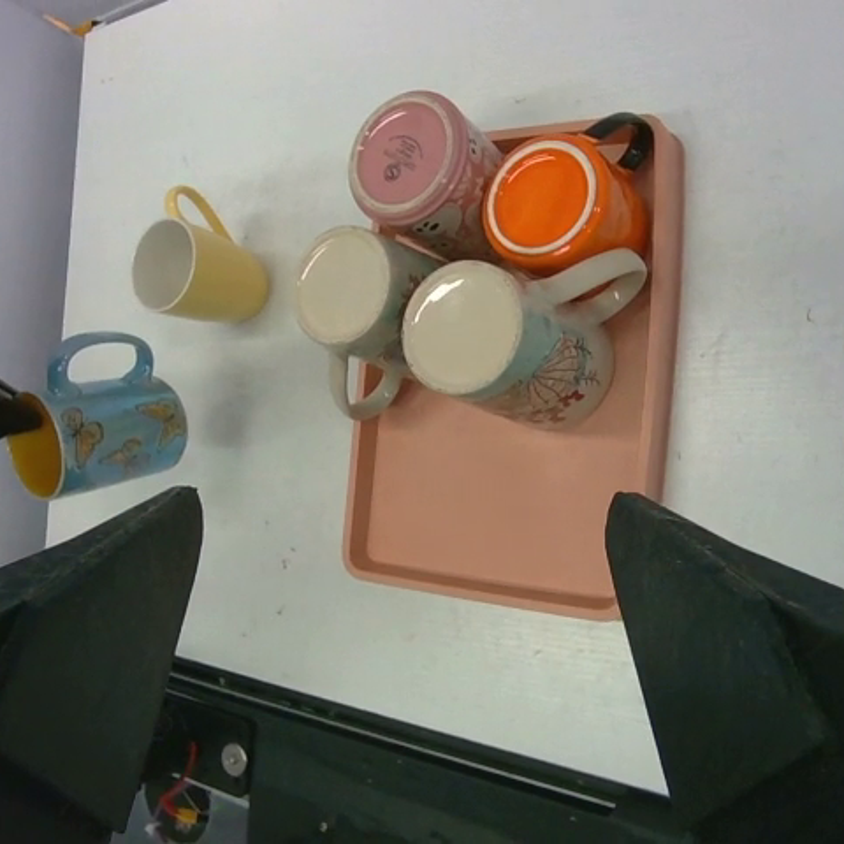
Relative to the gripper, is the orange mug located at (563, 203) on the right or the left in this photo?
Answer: right
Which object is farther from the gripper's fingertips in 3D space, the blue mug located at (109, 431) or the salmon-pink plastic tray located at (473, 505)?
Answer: the blue mug
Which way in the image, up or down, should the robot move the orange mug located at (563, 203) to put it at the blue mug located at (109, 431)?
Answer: down
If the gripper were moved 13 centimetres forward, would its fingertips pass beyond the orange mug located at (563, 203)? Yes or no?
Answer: no
